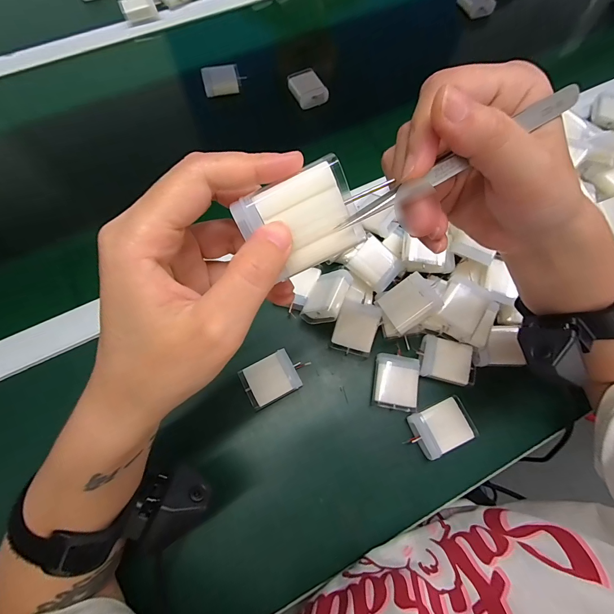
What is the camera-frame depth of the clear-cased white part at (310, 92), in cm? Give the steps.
Edge pixels: (297, 72), (319, 106)
Physical size across the line of sight ≈ 5.7 cm
Size in pixels = sqrt((319 - 297)^2 + (106 - 72)^2) = 40 px
Focal length ≈ 330 px
Distance from the camera = focal length * physical size / size in pixels = 330 * 5.7 / 40 = 47.0 cm
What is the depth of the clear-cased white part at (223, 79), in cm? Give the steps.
Edge pixels: (203, 83), (241, 77)
Physical size across the line of sight ≈ 5.5 cm
Size in pixels = sqrt((241 - 203)^2 + (83 - 77)^2) = 38 px
Distance from the camera = focal length * physical size / size in pixels = 330 * 5.5 / 38 = 47.8 cm
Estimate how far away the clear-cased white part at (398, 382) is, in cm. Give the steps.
Edge pixels: (395, 354), (395, 409)
Physical size across the line of sight ≈ 5.4 cm
Size in pixels = 409 - 354 = 55 px
Distance from the camera = focal length * physical size / size in pixels = 330 * 5.4 / 55 = 32.4 cm
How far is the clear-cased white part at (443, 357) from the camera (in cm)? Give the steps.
Edge pixels: (419, 354), (472, 367)
Physical size across the line of sight ≈ 5.5 cm
Size in pixels = sqrt((472 - 419)^2 + (367 - 354)^2) = 55 px
Distance from the camera = focal length * physical size / size in pixels = 330 * 5.5 / 55 = 33.0 cm
